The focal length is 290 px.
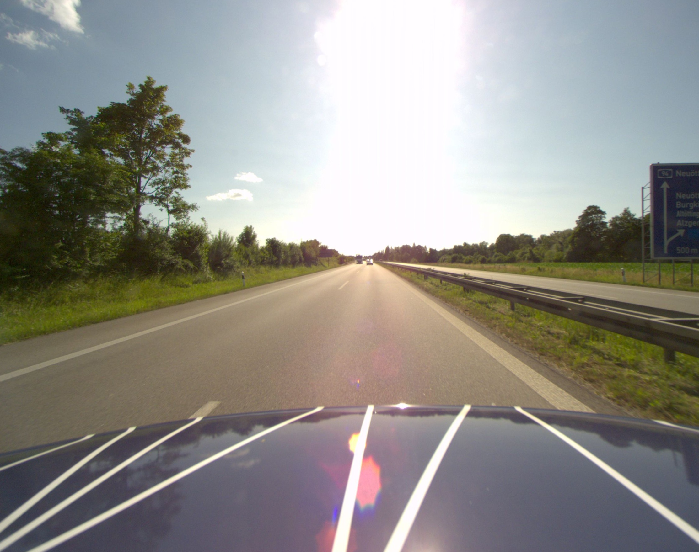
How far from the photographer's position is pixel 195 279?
19.9 meters

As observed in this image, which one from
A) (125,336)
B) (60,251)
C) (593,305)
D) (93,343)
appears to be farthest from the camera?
(60,251)

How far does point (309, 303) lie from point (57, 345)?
6.67m

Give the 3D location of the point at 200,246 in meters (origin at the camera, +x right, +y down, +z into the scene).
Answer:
(-10.39, -2.14, 20.92)

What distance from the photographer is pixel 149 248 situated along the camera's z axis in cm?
1639

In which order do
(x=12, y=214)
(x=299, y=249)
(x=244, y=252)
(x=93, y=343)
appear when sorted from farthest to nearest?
(x=299, y=249) → (x=244, y=252) → (x=12, y=214) → (x=93, y=343)

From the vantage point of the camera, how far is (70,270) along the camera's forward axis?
1233cm

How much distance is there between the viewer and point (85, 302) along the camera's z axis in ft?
40.7

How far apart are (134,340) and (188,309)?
4674 mm

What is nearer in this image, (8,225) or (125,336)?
(125,336)

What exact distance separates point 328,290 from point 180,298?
738cm

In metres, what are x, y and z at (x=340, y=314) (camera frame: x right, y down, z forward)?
(-0.23, 1.17, 8.84)

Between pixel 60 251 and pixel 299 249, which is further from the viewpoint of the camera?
pixel 299 249

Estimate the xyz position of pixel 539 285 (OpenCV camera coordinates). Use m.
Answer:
(11.50, 0.56, 16.37)

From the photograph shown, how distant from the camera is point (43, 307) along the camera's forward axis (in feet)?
36.2

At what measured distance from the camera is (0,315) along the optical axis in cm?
994

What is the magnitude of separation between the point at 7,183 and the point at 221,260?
1365 centimetres

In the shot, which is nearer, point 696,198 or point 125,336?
point 125,336

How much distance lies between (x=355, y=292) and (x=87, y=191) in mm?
11734

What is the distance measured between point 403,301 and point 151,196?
16726 mm

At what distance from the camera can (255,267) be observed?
31149mm

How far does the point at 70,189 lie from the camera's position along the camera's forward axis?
11.9m

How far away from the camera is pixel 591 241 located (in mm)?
71090
